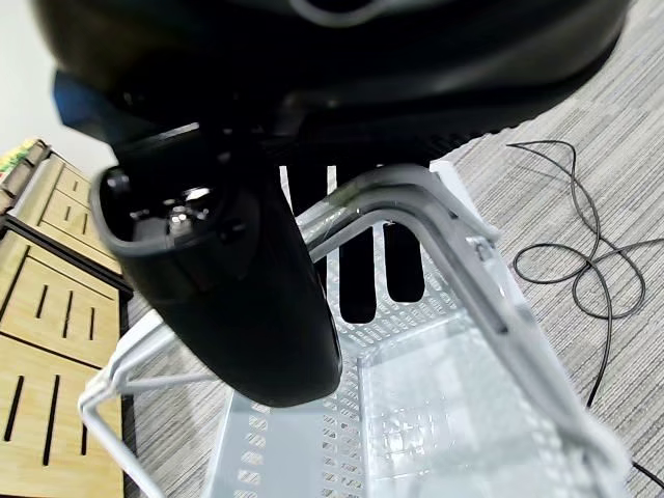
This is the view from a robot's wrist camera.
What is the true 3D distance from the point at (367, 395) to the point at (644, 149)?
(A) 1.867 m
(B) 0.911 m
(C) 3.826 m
B
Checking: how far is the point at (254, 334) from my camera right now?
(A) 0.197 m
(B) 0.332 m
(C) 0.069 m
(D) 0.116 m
C
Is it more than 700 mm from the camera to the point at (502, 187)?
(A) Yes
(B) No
A
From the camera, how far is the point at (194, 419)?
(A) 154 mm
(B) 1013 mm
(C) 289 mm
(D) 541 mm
B
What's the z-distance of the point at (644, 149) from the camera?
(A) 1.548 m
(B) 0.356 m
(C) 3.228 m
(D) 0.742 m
D
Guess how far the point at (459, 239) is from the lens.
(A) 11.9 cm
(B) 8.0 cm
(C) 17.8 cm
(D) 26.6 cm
B
